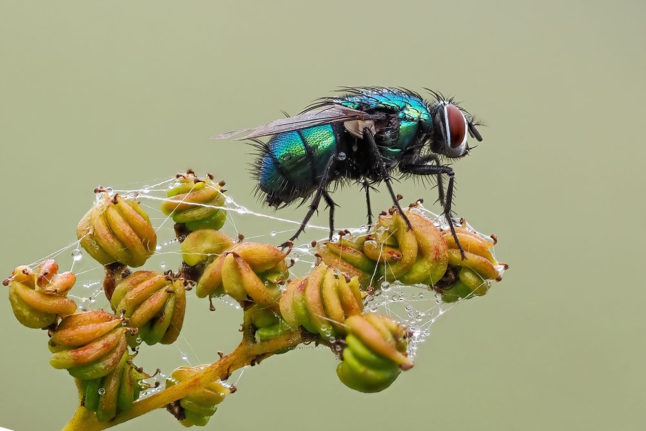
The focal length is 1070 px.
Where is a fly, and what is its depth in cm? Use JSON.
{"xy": [359, 147], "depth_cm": 5.0}
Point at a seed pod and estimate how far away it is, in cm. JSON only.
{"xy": [246, 274], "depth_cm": 3.6}
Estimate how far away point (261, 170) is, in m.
0.05
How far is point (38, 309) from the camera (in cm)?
3.5
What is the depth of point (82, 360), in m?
0.04
